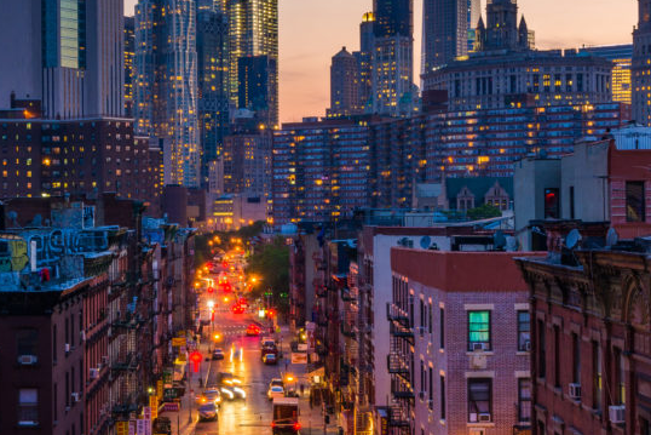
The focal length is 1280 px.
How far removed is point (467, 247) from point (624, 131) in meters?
9.87

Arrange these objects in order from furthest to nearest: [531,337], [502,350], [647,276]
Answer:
[502,350]
[531,337]
[647,276]

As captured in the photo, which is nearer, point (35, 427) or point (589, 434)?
point (589, 434)

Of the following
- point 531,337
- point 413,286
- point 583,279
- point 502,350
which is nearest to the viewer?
point 583,279

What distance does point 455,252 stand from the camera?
177 ft

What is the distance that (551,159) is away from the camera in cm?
6760

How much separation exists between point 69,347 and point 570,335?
28.6 m

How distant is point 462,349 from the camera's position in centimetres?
5375

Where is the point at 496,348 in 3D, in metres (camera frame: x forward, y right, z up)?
(53.46, 7.08, -5.39)

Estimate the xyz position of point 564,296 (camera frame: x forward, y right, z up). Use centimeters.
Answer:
(3968, 735, -241)

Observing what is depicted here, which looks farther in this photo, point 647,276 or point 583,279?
point 583,279

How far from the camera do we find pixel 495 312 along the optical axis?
2108 inches

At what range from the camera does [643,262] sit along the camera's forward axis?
30543 mm

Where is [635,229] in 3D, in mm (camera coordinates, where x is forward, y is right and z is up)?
(51148, 12330, -468)

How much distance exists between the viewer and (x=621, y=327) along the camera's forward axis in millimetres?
33574

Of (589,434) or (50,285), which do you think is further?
(50,285)

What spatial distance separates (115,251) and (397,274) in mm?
18366

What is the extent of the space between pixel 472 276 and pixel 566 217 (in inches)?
380

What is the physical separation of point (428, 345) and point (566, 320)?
1939 centimetres

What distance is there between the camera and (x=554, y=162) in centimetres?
6655

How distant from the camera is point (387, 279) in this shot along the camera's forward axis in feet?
255

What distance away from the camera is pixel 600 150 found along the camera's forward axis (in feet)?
181

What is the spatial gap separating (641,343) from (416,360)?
31.1 metres
